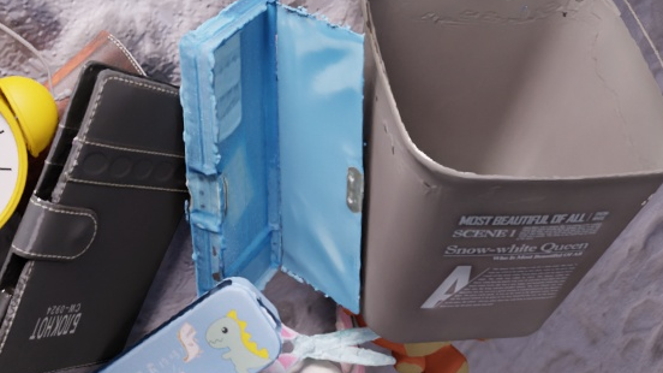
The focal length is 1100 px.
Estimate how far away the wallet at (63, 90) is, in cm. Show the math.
Endpoints: (144, 67), (28, 186)
True span ~ 10.8 cm
Apparent span = sqrt((144 - 28)**2 + (186 - 67)**2) = 166 px
Distance = focal length * true span / apparent span = 1100 * 10.8 / 166 = 71.6 cm
